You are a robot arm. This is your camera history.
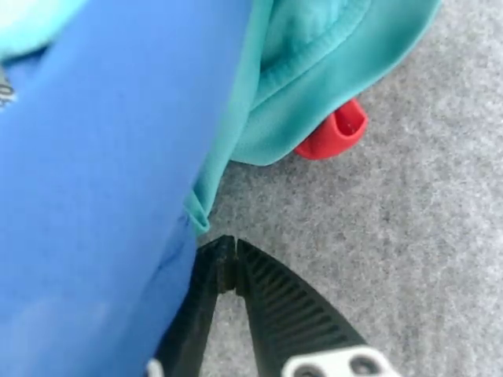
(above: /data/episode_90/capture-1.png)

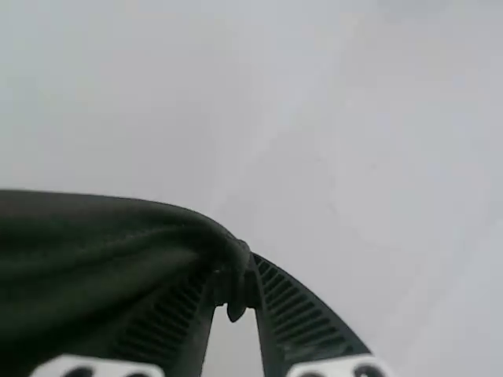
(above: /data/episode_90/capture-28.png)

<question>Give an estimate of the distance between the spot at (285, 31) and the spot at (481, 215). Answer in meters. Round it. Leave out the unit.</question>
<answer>0.26</answer>
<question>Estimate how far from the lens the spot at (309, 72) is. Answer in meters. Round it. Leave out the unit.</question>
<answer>0.34</answer>
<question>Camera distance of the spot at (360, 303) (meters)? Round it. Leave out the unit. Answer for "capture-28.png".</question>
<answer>0.34</answer>
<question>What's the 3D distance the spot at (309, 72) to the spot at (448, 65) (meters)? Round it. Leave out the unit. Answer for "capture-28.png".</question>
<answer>0.14</answer>
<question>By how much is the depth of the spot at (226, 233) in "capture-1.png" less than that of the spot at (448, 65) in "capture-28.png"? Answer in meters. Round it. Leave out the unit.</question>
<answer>0.21</answer>
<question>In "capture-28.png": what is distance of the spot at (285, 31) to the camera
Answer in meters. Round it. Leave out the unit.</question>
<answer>0.33</answer>
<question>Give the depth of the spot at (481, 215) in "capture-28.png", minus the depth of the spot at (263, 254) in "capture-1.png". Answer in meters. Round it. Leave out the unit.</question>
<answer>0.23</answer>
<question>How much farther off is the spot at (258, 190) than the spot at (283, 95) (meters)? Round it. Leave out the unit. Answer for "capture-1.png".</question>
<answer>0.03</answer>
